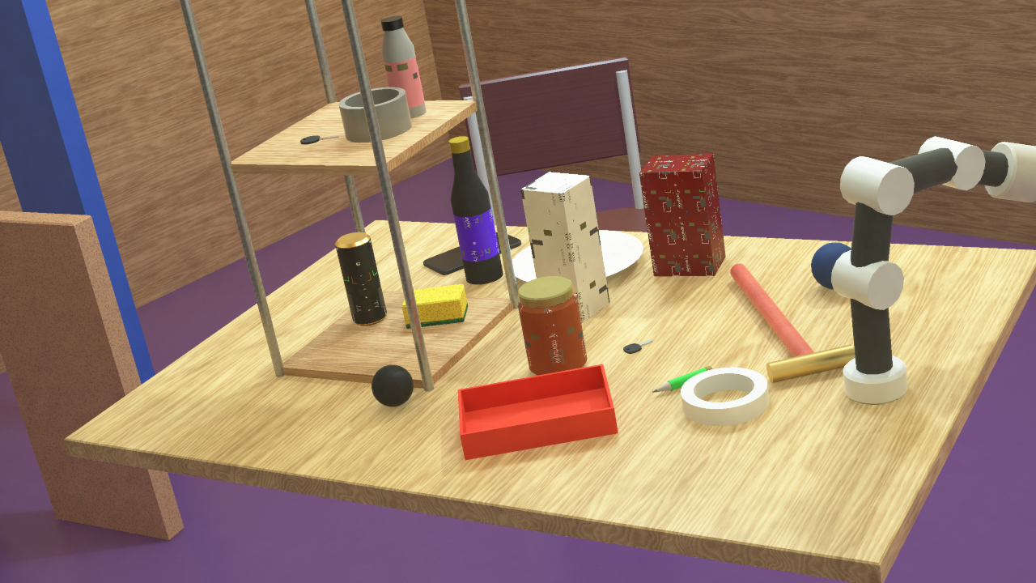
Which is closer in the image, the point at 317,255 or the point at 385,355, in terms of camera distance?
the point at 385,355

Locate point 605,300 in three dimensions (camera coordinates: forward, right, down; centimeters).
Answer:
(223.0, 12.9, 1.4)

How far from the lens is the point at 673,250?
89.40 inches

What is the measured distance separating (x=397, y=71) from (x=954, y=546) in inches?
65.79

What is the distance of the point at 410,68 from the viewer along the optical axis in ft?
6.900

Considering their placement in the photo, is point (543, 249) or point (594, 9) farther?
point (594, 9)

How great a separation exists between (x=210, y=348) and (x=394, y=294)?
0.966ft

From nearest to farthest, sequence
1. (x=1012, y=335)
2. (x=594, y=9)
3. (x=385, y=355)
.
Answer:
(x=385, y=355) < (x=1012, y=335) < (x=594, y=9)

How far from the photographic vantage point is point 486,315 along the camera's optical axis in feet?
7.352

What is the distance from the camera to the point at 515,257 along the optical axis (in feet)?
7.915

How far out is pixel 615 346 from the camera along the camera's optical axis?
2.105 metres

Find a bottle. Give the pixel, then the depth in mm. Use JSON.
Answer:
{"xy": [401, 64], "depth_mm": 2095}

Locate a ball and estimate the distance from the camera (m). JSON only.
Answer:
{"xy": [392, 385], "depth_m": 2.015}

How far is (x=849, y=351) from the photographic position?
1.926m

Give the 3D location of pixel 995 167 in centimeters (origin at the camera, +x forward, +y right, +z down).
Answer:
(193.0, 60.8, -15.8)

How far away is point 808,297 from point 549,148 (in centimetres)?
172.0

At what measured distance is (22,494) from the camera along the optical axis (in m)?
3.986

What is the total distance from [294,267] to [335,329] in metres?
2.929

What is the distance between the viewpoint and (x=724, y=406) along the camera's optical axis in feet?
6.060
